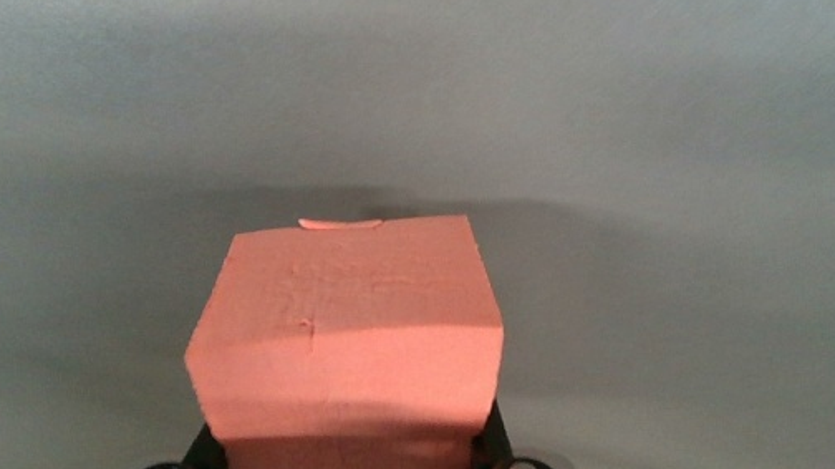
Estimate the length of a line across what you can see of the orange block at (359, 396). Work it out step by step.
Actual size ≈ 5.6 cm
Edge pixels: (201, 403), (494, 391)
Size in the image = √((494 − 201)² + (403 − 391)²) = 293 px
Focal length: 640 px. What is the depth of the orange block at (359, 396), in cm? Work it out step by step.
Depth = focal length × actual size ÷ size in the image = 640 × 5.6 ÷ 293 = 12.2 cm
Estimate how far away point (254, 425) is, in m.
0.123
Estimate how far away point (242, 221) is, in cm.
23.2
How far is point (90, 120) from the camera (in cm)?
23.1
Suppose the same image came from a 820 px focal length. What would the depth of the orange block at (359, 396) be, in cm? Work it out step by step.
Depth = focal length × actual size ÷ size in the image = 820 × 5.6 ÷ 293 = 15.7 cm
